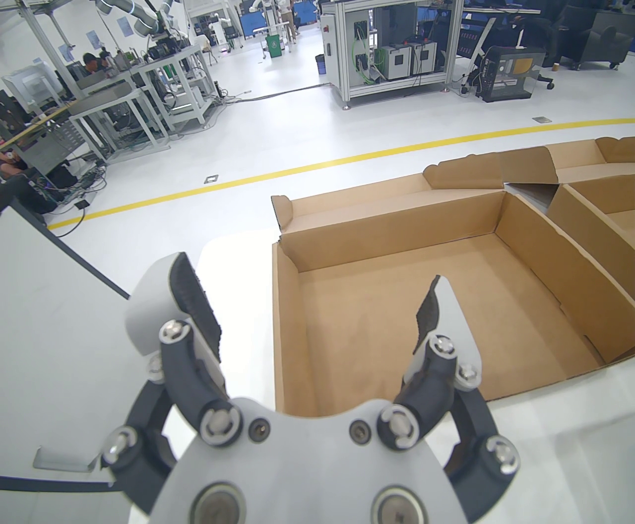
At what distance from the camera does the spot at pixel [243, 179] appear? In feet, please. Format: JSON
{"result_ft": 7.0}
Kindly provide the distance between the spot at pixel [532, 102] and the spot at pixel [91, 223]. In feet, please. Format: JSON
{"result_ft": 15.0}
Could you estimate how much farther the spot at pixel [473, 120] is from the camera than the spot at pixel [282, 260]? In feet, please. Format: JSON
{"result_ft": 5.9}
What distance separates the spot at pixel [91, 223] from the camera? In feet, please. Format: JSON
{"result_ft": 7.2}
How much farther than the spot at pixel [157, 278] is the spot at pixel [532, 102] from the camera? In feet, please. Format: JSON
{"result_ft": 6.9}
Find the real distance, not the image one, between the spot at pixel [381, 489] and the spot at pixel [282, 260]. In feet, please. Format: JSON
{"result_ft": 0.9}
